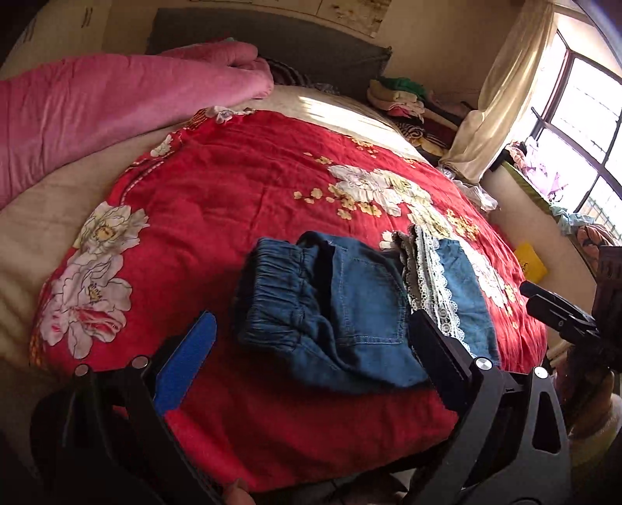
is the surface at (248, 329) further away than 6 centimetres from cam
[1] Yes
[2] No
[1] Yes
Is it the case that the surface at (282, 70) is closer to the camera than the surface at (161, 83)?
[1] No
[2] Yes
[1] No
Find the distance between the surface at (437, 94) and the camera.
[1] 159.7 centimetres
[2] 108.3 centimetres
[1] 159.7 centimetres
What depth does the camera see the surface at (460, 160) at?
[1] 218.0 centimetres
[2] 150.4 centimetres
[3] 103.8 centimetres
[2] 150.4 centimetres
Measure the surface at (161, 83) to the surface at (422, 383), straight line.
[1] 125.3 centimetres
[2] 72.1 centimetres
[2] 72.1 centimetres
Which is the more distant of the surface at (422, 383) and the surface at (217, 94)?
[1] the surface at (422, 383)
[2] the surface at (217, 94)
[2] the surface at (217, 94)
